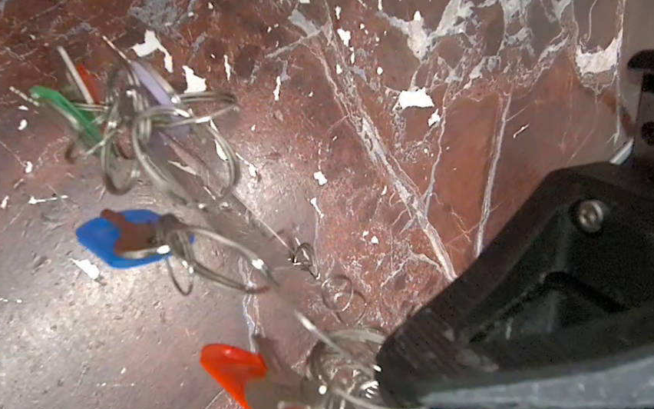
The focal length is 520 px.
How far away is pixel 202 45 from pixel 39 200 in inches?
3.40

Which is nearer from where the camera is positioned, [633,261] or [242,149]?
[633,261]

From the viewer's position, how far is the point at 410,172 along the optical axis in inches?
12.03

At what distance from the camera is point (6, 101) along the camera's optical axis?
175 mm

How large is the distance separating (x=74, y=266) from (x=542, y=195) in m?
0.172

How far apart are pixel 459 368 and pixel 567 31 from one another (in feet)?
1.102

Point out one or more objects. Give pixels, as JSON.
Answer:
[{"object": "red-orange key", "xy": [234, 367]}]

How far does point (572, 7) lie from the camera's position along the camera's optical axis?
0.365 metres

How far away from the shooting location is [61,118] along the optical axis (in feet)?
0.612

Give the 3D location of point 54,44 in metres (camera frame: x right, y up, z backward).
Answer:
(-0.100, 0.054, -0.180)

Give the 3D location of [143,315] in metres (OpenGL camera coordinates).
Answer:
(-0.082, -0.045, -0.226)

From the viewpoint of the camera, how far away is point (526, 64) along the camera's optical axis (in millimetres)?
349

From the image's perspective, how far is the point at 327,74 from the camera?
0.254 metres

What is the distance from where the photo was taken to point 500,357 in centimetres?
9.8

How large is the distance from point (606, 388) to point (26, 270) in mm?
191

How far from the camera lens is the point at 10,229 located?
0.185 m

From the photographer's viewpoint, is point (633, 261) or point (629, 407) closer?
point (629, 407)

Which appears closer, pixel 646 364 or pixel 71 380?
pixel 646 364
